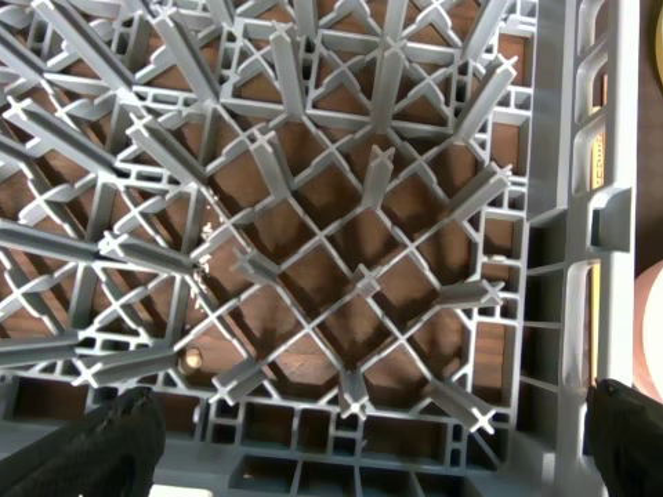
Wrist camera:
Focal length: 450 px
Prompt: How far ahead, along the approach direction, is the grey plastic lattice dish rack @ 50,66 from the gripper fingers?
Response: 21.9 cm

Prompt: Tell me if the grey plastic lattice dish rack @ 50,66 is further right than the fingers.
Response: no

Prompt: Camera frame question: should the TCP go up or down to point at the grey plastic lattice dish rack @ 50,66?
Response: up

